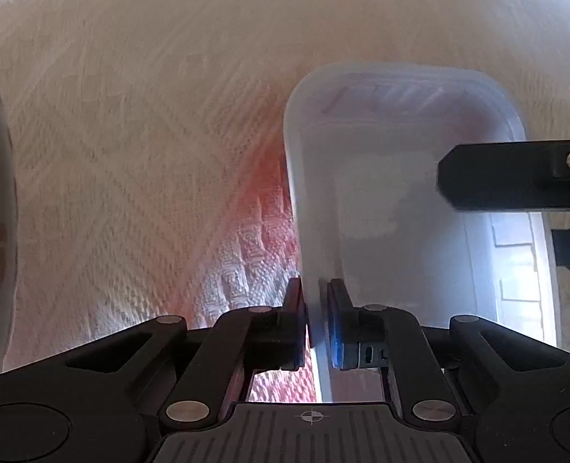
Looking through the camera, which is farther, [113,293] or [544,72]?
[544,72]

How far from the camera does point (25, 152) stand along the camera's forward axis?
0.15 m

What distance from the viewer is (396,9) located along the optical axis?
208 mm

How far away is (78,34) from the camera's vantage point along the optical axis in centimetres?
16.0

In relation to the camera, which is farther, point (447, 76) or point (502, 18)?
point (502, 18)

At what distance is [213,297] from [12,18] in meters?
0.17

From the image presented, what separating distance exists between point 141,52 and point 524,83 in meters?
0.23

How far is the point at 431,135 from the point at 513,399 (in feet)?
0.47

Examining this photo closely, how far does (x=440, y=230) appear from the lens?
17.8 cm

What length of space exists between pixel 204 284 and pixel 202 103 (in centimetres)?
7.6

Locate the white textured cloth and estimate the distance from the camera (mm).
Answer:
(153, 55), 169 mm

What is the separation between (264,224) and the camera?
0.560 ft

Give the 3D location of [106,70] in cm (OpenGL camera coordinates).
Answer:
(-8.0, 6.9, -16.2)

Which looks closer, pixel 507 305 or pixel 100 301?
pixel 100 301

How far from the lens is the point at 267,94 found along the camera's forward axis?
7.06 inches

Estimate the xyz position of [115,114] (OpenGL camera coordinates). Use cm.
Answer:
(-7.2, 4.8, -16.1)

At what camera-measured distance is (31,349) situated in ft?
0.46

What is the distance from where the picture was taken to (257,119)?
17.6 cm

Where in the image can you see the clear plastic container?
(398,177)
